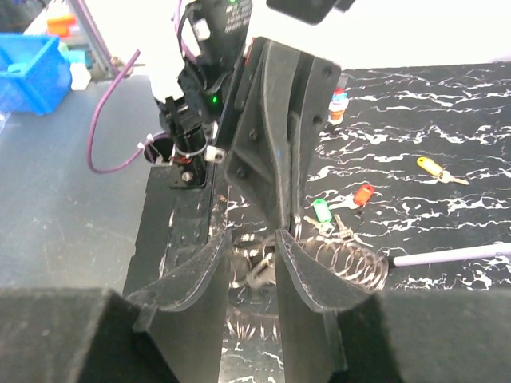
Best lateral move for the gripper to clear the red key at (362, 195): left.
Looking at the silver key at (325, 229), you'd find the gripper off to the left in this shot.
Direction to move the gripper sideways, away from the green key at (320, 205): left.
